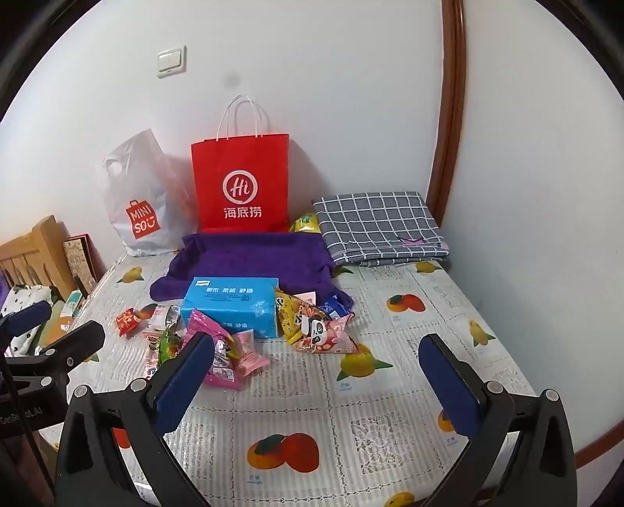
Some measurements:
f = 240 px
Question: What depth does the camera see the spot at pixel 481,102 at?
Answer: 42.2 cm

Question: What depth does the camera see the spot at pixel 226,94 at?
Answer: 47.1 cm

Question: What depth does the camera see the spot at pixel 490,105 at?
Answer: 39.8 cm

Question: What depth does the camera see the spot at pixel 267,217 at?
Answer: 57.7 cm

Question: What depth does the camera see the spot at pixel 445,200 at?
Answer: 67.8 cm

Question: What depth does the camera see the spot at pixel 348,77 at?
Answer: 48.8 cm

